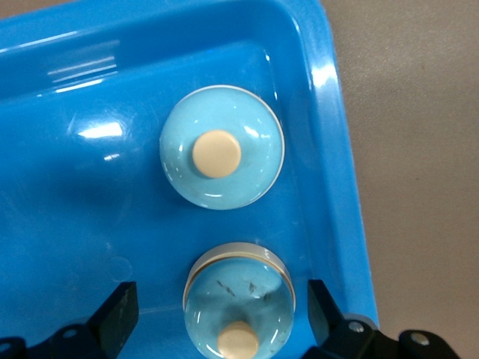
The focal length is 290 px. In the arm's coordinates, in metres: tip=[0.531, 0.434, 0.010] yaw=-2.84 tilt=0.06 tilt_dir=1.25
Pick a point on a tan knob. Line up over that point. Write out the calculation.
Tan knob: pixel (217, 149)
Spot straight below the gripper: (222, 286)
Gap right in the picture ≈ 0.003 m
Gap up in the picture ≈ 0.079 m
Picture right, in the arm's axes = (cos(yaw), sin(yaw)) = (cos(-2.84), sin(-2.84)) = (-0.955, -0.297)
Picture up, in the arm's axes = (-sin(yaw), cos(yaw)) = (0.297, -0.955)
Move = gap right × picture right + gap up × picture up = 0.003 × (-0.955, -0.297) + 0.079 × (0.297, -0.955) = (0.021, -0.076) m
Goal = tip + move = (0.531, 0.434) + (0.021, -0.076) = (0.552, 0.358) m
Distance to move = √(0.021² + (-0.076)²) = 0.079 m
Lined up to begin with (within 0.02 m)? 0.079 ≥ 0.02, so no
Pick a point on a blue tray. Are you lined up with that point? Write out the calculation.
Blue tray: pixel (95, 72)
Spot straight below the gripper: (222, 286)
Gap right in the picture ≈ -0.063 m
Gap up in the picture ≈ 0.117 m
Picture right, in the arm's axes = (cos(yaw), sin(yaw)) = (cos(-2.84), sin(-2.84)) = (-0.955, -0.297)
Picture up, in the arm's axes = (-sin(yaw), cos(yaw)) = (0.297, -0.955)
Move = gap right × picture right + gap up × picture up = -0.063 × (-0.955, -0.297) + 0.117 × (0.297, -0.955) = (0.095, -0.093) m
Goal = tip + move = (0.531, 0.434) + (0.095, -0.093) = (0.626, 0.341) m
Distance to move = √(0.095² + (-0.093)²) = 0.133 m
Lined up (within 0.02 m)? 0.133 ≥ 0.02, so no
